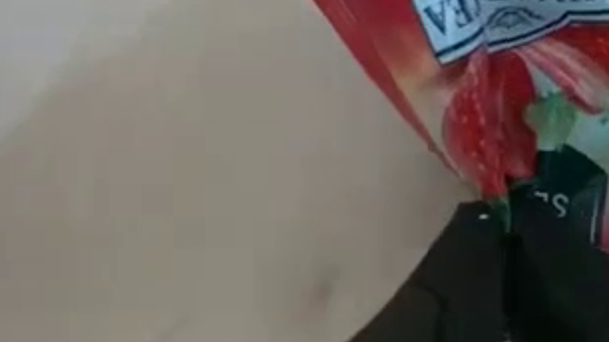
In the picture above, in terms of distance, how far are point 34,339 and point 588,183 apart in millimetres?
106

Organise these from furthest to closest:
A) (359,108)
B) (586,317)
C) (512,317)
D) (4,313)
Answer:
(4,313), (359,108), (512,317), (586,317)

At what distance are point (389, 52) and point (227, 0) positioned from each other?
0.114ft

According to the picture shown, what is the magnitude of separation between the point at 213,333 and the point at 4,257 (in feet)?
0.14

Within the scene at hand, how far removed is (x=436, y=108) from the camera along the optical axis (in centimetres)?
9.6

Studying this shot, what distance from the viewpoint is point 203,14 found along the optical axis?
117 millimetres

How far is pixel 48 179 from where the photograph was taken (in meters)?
0.13

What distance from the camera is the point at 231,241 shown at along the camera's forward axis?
0.12 metres

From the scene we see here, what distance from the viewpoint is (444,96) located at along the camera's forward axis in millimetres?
94

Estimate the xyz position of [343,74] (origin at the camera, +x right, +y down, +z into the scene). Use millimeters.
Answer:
(7, -17, 111)

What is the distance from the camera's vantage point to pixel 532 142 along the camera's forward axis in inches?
3.65

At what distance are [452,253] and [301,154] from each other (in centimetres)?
4.1

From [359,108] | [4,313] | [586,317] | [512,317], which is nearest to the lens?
[586,317]

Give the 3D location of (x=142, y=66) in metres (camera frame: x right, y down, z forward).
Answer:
(-0.028, -0.019, 0.122)

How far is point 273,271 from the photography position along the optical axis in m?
0.12

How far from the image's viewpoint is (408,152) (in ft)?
0.36

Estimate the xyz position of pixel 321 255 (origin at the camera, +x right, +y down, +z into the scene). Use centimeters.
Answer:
(0.3, 1.5, 11.7)

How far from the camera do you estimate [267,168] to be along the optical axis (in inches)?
4.63

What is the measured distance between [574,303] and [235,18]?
76 millimetres

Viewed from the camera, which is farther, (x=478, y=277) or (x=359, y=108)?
(x=359, y=108)

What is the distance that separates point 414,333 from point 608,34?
2.08 inches

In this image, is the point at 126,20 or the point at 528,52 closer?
the point at 528,52

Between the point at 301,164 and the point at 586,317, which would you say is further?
the point at 301,164
